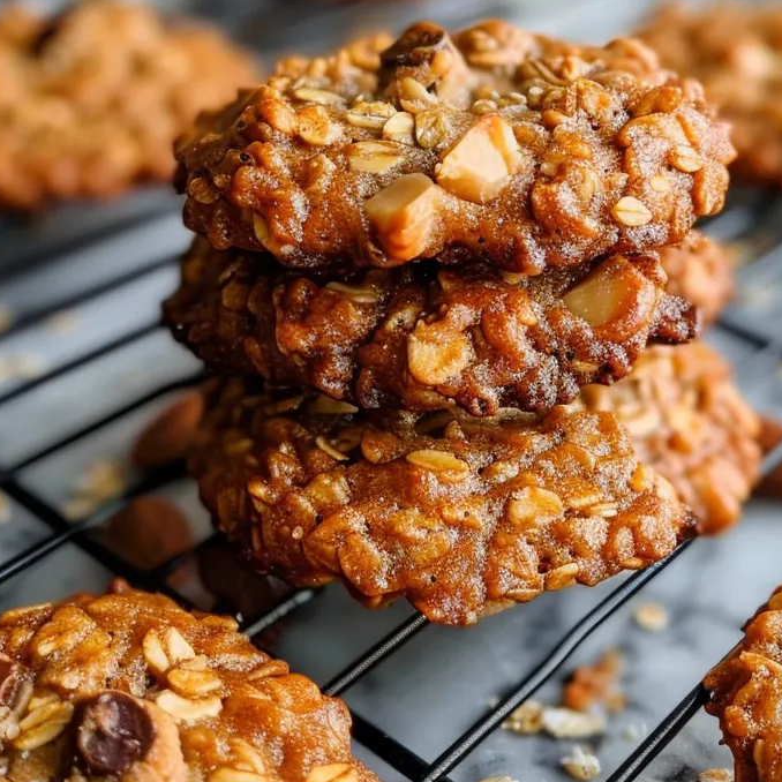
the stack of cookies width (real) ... 7.6 centimetres
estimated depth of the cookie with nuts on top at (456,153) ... 26.8 centimetres
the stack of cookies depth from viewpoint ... 27.1 centimetres
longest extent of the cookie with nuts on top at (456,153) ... 6.9 centimetres
